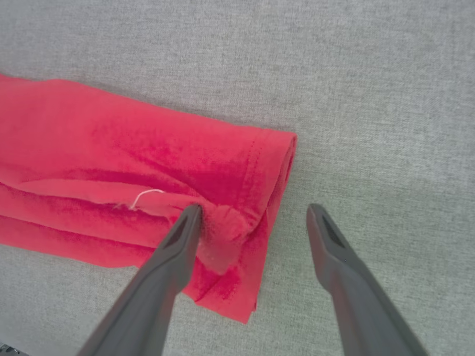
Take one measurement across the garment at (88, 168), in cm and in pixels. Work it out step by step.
Real span: about 11.1 cm
Edge pixels: (68, 257), (106, 92)
Apparent span = sqrt((106 - 68)^2 + (257 - 92)^2) = 169 px
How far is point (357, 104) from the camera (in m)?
0.147
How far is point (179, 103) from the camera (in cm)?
16.6
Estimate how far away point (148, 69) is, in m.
0.172
